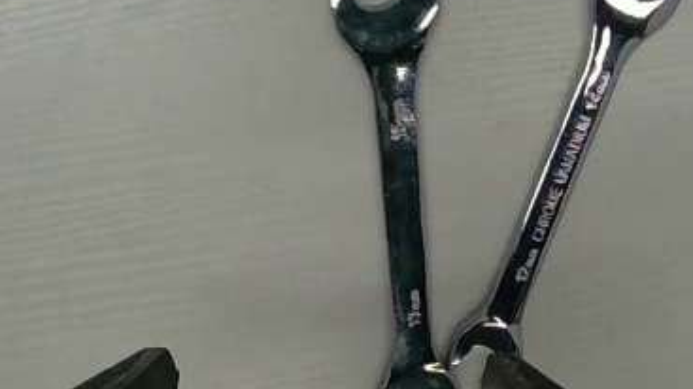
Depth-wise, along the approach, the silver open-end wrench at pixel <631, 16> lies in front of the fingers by 12.1 centimetres.
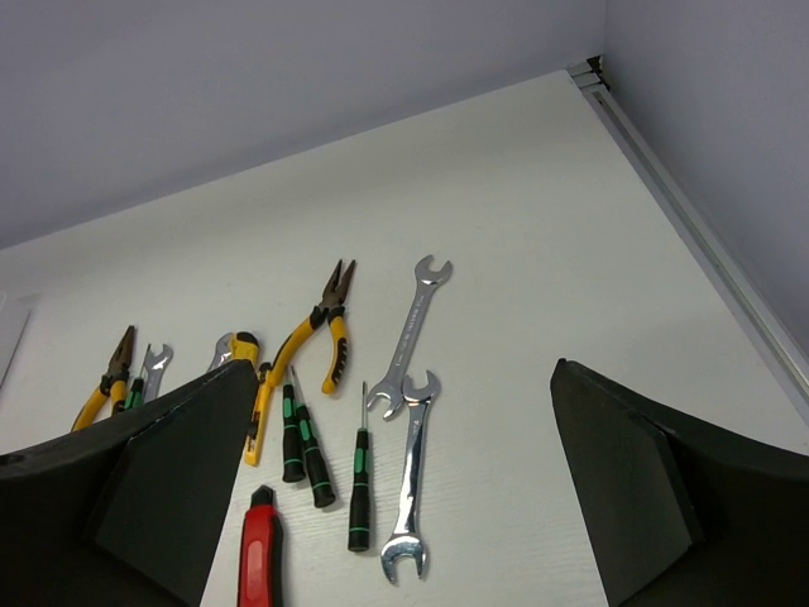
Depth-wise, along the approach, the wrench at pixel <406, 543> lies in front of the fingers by 2.5 centimetres.
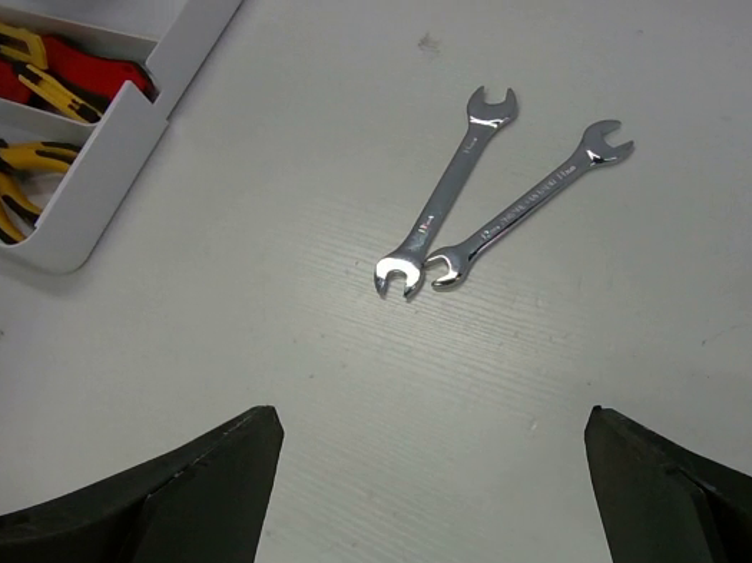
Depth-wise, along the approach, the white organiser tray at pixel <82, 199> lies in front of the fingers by 22.3 centimetres.
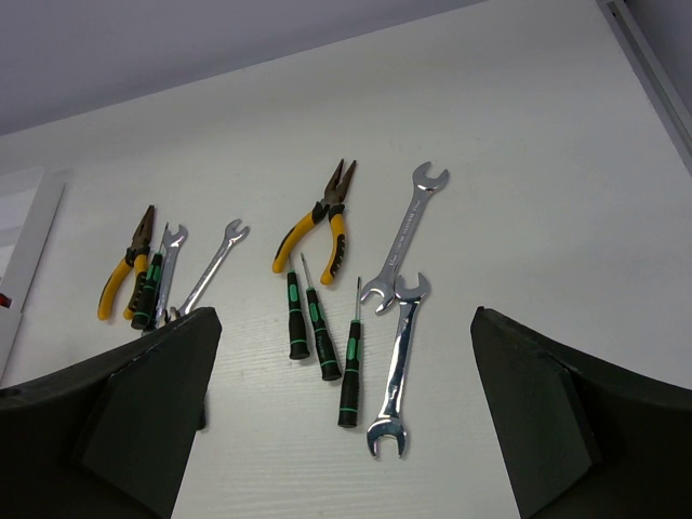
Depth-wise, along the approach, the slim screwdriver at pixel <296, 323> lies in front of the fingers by 14.2 centimetres.
